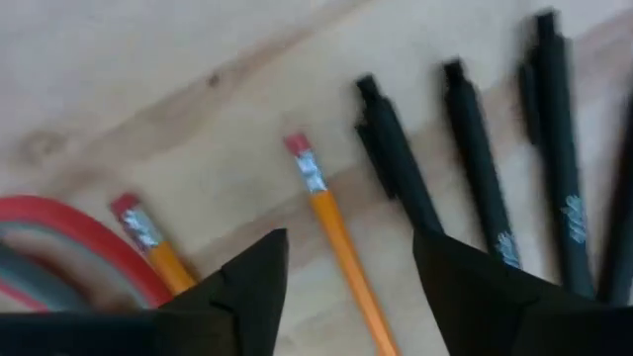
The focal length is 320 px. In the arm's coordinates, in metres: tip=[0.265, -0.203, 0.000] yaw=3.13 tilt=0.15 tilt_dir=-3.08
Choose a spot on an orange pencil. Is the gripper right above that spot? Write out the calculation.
Orange pencil: pixel (337, 238)
Spot straight below the gripper: (346, 231)
Gap right in the picture ≈ -0.003 m
Gap up in the picture ≈ -0.002 m
Picture right, in the arm's axes = (cos(yaw), sin(yaw)) = (cos(3.13), sin(3.13)) = (-1.000, 0.012)
Picture up, in the arm's axes = (-sin(yaw), cos(yaw)) = (-0.012, -1.000)
Move = gap right × picture right + gap up × picture up = -0.003 × (-1.000, 0.012) + (-0.002) × (-0.012, -1.000) = (0.003, 0.002) m
Goal = tip + move = (0.265, -0.203) + (0.003, 0.002) = (0.268, -0.201) m
Length of the move = √(0.003² + 0.002²) = 0.004 m
Lined up (within 0.02 m)? 0.004 < 0.02, so yes
